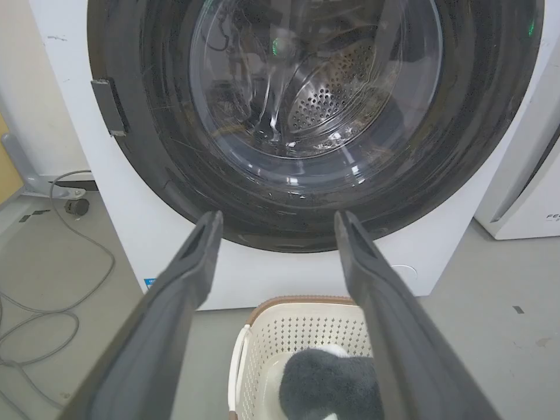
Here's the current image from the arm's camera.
How far is the washing machine door near (x=310, y=87) from me, looking through this camera in cm?
Answer: 39.5
Checking: how far is the point at (x=19, y=264) from my camera right now in cm?
Answer: 75.4
The point at (x=5, y=284) vs the point at (x=306, y=104): how much deeper into the scene is the first in cm?
Answer: 29.2
which is nearer, the point at (x=403, y=174) or the point at (x=127, y=40)
Answer: point at (x=127, y=40)
Tell which is farther away: the point at (x=274, y=173) or the point at (x=199, y=151).
Answer: point at (x=274, y=173)
